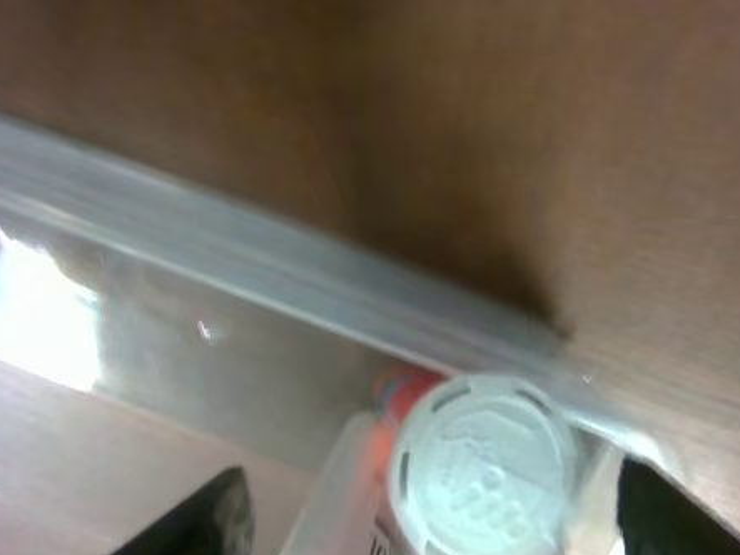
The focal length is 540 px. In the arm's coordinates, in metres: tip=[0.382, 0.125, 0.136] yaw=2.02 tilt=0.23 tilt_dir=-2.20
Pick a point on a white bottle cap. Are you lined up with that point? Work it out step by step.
White bottle cap: pixel (481, 478)
Spot straight below the gripper: (429, 408)
Error right in the picture ≈ 0.013 m
Error up in the picture ≈ -0.016 m
Picture right, in the arm's axes = (cos(yaw), sin(yaw)) = (cos(2.02), sin(2.02)) = (-0.434, 0.901)
Picture up, in the arm's axes = (-sin(yaw), cos(yaw)) = (-0.901, -0.434)
Move = error right × picture right + error up × picture up = 0.013 × (-0.434, 0.901) + (-0.016) × (-0.901, -0.434) = (0.009, 0.019) m
New position = tip + move = (0.382, 0.125) + (0.009, 0.019) = (0.391, 0.144) m
Length of the move = √(0.009² + 0.019²) = 0.021 m
Lined up (within 0.02 m)? 0.021 ≥ 0.02, so no
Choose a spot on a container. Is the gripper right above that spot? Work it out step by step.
Container: pixel (144, 340)
Spot straight below the gripper: (429, 408)
Error right in the picture ≈ -0.144 m
Error up in the picture ≈ -0.022 m (measured parallel to the ground, though from here the point appears above the landing spot)
Picture right, in the arm's axes = (cos(yaw), sin(yaw)) = (cos(2.02), sin(2.02)) = (-0.434, 0.901)
Picture up, in the arm's axes = (-sin(yaw), cos(yaw)) = (-0.901, -0.434)
Move = error right × picture right + error up × picture up = -0.144 × (-0.434, 0.901) + (-0.022) × (-0.901, -0.434) = (0.082, -0.120) m
New position = tip + move = (0.382, 0.125) + (0.082, -0.120) = (0.464, 0.005) m
Length of the move = √(0.082² + (-0.120)²) = 0.145 m
Lined up (within 0.02 m)? 0.145 ≥ 0.02, so no
